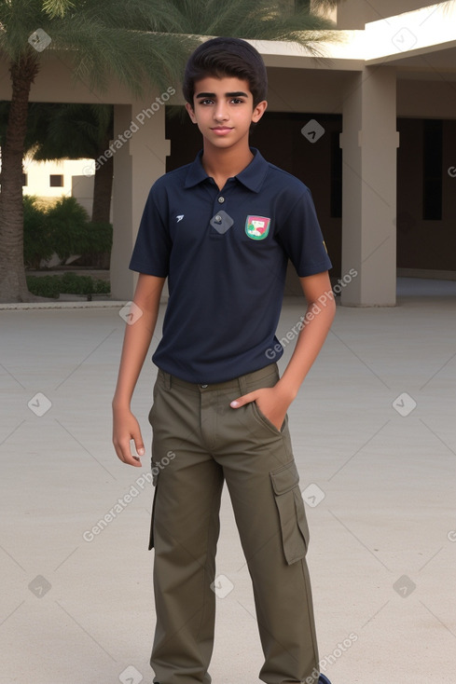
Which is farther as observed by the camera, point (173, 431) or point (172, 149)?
point (172, 149)

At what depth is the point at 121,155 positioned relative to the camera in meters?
19.5

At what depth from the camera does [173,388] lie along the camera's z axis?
9.82 feet

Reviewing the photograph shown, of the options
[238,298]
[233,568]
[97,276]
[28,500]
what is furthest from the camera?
[97,276]

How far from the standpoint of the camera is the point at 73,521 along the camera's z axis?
212 inches

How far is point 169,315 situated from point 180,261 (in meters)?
0.17

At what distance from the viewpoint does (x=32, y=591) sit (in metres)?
4.38

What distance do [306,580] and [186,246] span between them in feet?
3.11

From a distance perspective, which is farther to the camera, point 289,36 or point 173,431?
point 289,36

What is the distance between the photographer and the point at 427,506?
18.6ft

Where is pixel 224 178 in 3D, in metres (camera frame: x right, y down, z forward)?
(-0.01, -0.44, 3.00)

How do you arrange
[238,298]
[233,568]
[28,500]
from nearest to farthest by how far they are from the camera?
1. [238,298]
2. [233,568]
3. [28,500]

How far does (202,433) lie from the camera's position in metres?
2.93

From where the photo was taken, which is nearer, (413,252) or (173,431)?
(173,431)

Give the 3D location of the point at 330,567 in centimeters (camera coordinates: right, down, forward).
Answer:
(43, 93, 467)

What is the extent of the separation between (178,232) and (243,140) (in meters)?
0.31

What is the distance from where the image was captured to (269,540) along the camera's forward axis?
2.96m

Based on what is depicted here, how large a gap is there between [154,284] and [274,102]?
17.2 m

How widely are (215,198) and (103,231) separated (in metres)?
25.2

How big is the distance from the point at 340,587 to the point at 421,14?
14.3m

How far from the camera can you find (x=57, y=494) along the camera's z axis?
5953mm

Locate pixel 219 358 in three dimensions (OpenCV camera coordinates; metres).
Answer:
(-0.02, 0.04, 2.93)

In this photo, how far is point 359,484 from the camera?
6195mm
